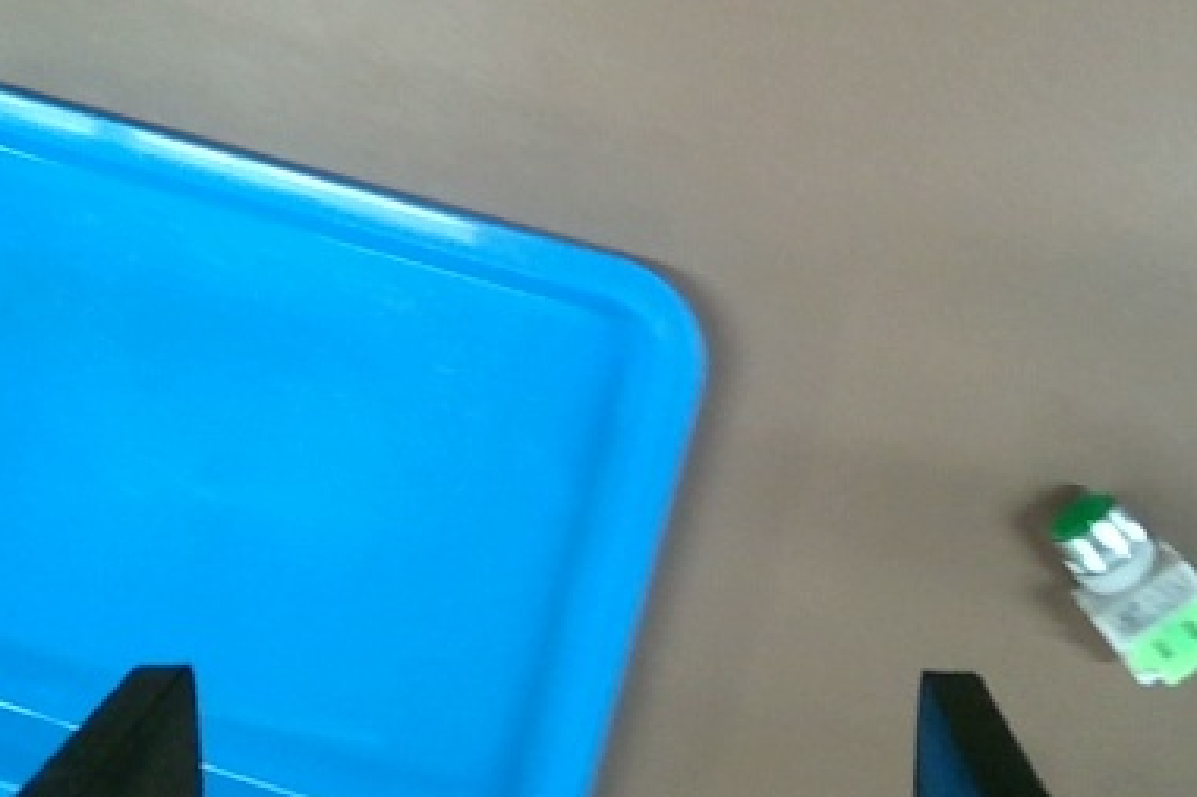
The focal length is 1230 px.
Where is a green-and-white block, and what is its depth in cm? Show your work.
Pixel: (1135, 590)
Edges: (1092, 620), (1176, 555)
Span in pixels = √((1176 - 1092)² + (620 - 555)²) = 106 px
True span ≈ 3.6 cm
Distance from the camera = focal length × true span / span in pixels = 1230 × 3.6 / 106 = 41.8 cm
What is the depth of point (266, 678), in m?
0.468
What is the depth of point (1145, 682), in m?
0.421
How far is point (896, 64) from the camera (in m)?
0.427
